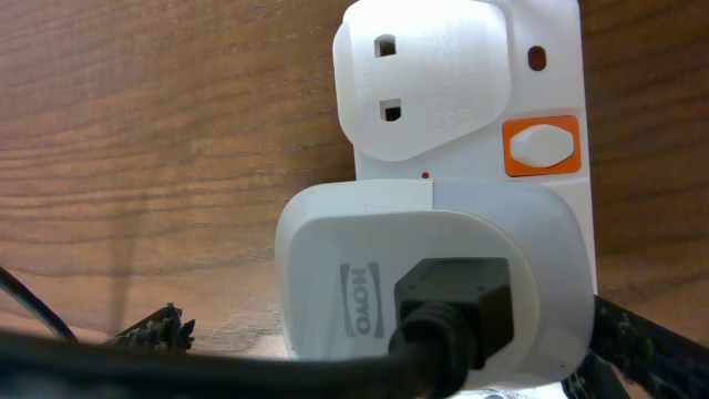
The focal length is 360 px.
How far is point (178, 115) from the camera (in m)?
0.16
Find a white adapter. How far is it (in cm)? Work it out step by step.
Position in the image: (360, 231)
Opposite edges: (279, 284), (592, 284)
Size in pixels = 592 - 279 = 313 px
Actual size ~ 6.6 cm
Depth = focal length * actual size / size in pixels = 360 * 6.6 / 313 = 7.6 cm
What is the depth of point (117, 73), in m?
0.16
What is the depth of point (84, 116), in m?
0.17
